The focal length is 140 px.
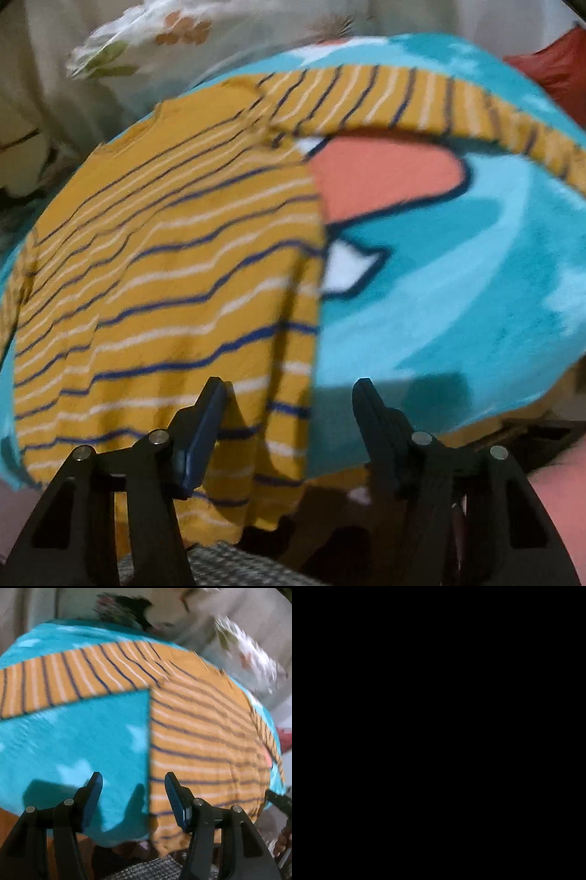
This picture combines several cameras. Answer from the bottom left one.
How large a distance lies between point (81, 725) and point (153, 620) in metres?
0.355

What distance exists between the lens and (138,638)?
31.9 centimetres

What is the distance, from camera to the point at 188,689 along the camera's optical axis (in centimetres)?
26.9

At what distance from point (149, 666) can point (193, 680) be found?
0.382ft

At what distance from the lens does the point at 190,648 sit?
1.484ft

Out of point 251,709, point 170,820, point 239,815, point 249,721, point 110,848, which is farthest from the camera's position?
point 251,709

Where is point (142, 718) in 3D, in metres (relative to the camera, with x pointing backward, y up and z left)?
(-0.207, 0.023, 0.004)

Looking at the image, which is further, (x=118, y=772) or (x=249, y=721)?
(x=249, y=721)

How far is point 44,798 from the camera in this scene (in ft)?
0.365

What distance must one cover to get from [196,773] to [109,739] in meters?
0.133

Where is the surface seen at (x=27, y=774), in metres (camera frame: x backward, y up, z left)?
(-0.112, -0.047, 0.138)

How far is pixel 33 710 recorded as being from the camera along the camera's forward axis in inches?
5.58

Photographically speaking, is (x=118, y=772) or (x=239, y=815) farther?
(x=118, y=772)

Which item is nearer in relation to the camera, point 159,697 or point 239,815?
point 239,815

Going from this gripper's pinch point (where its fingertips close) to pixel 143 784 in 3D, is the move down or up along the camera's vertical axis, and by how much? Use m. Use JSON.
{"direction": "down", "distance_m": 0.025}

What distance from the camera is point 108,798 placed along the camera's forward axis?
0.142 m

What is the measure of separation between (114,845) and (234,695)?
493 mm

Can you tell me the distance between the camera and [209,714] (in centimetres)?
26.0

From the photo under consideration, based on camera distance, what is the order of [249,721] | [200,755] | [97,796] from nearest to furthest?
[97,796]
[200,755]
[249,721]

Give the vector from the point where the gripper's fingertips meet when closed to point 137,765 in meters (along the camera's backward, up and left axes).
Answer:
(-0.043, -0.002, -0.001)

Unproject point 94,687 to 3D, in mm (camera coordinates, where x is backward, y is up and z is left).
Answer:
(-187, 71, 75)

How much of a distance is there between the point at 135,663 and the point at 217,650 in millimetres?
369

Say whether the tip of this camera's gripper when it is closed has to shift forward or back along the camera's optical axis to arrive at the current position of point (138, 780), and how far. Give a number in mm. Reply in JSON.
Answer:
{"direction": "forward", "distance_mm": 36}

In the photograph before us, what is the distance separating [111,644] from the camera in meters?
0.246

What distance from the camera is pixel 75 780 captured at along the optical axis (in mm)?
136

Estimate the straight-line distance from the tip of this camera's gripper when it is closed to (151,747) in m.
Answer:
0.057

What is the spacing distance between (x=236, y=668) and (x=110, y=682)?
51.2 centimetres
